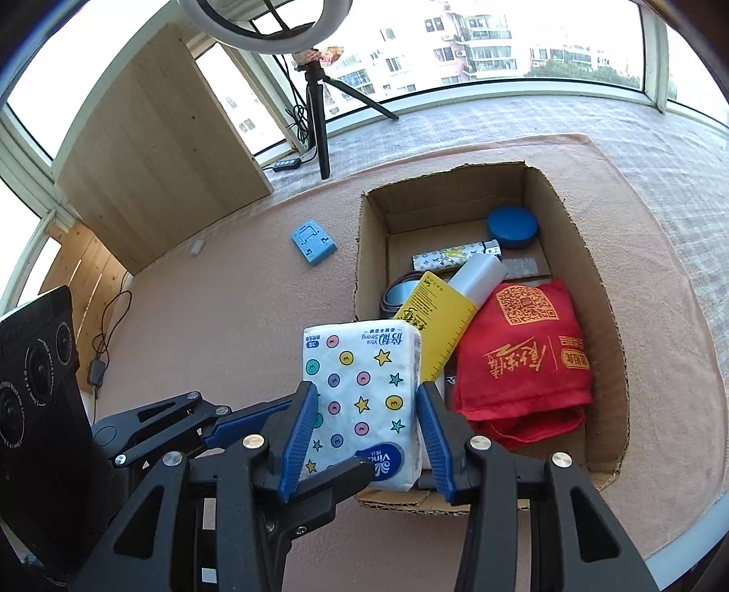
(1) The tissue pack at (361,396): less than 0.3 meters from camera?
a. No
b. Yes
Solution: b. Yes
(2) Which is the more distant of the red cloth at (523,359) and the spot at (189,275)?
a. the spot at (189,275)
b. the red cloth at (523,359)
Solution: a. the spot at (189,275)
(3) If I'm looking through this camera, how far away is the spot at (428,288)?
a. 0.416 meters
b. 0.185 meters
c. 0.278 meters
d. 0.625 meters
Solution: b. 0.185 meters
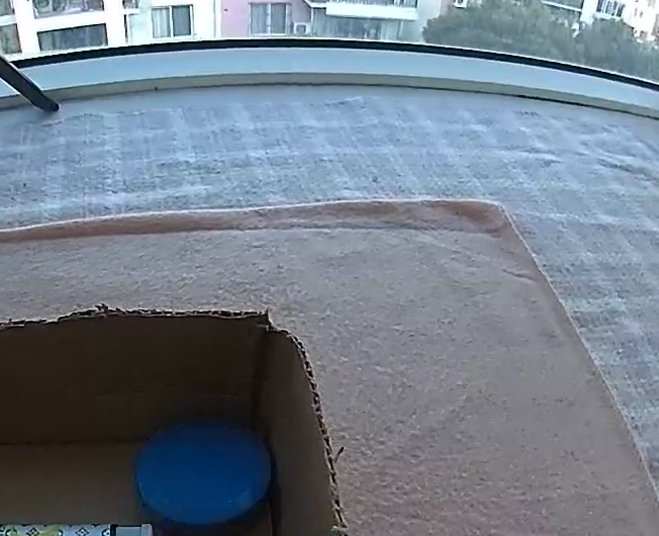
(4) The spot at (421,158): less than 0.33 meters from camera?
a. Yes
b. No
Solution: b. No
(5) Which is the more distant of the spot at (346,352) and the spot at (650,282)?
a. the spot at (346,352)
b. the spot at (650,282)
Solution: b. the spot at (650,282)
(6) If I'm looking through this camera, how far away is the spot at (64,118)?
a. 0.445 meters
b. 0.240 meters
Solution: a. 0.445 meters
